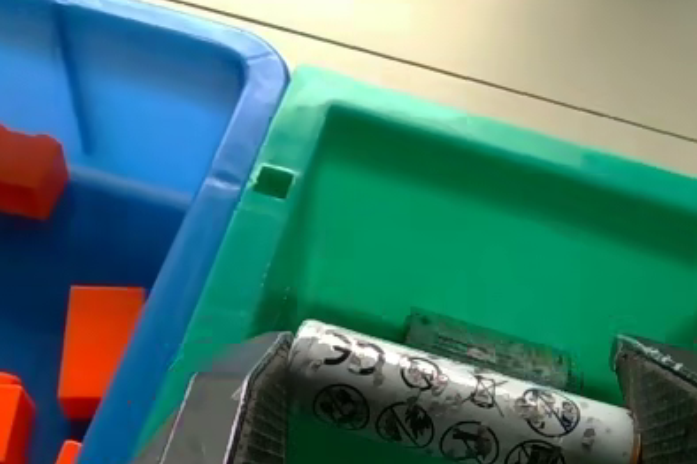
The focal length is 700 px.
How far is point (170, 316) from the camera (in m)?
0.126
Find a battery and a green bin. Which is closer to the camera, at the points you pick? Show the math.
Battery: at (459, 422), depth ≈ 9.6 cm
Green bin: at (496, 245), depth ≈ 16.3 cm
Depths: 9.6 < 16.3
Answer: battery
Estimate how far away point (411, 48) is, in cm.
27.2
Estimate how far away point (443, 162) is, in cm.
14.9
